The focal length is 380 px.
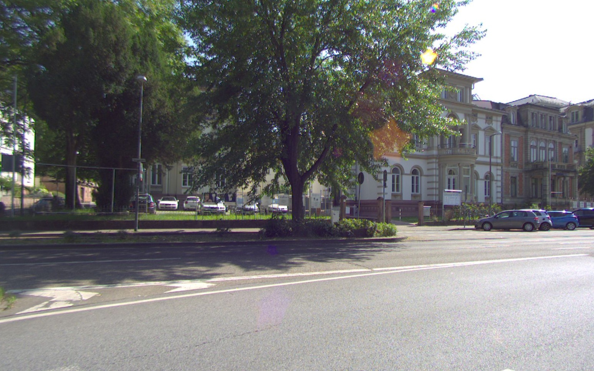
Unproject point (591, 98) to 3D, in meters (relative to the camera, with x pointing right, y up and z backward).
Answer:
(49.93, 14.10, -64.33)

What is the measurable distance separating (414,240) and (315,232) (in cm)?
446

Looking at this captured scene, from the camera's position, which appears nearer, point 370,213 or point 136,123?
point 136,123

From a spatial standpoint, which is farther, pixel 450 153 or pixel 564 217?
pixel 450 153

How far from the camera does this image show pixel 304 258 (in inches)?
405

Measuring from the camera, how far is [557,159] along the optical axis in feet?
155

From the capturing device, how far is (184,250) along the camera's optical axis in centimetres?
1195

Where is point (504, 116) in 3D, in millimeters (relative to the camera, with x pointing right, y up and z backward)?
(24125, 7634, -44120)

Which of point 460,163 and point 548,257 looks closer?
point 548,257

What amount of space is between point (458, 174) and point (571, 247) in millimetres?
25062

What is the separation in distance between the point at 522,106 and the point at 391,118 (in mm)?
38376

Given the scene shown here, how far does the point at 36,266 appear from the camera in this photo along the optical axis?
8741 millimetres

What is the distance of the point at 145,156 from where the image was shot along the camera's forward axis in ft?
77.6

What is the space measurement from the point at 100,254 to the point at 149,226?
1068cm

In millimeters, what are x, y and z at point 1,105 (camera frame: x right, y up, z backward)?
(-24596, 6448, -32399)

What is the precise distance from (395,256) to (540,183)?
43.8m

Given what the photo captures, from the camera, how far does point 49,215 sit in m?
23.8

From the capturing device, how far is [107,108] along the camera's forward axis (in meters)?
21.8

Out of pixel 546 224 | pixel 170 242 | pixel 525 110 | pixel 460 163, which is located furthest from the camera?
pixel 525 110

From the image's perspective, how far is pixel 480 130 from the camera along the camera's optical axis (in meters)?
41.6

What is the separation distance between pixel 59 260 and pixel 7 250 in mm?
3264

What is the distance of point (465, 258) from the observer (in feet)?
33.4

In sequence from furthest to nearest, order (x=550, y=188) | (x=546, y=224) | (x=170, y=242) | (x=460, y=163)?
1. (x=550, y=188)
2. (x=460, y=163)
3. (x=546, y=224)
4. (x=170, y=242)
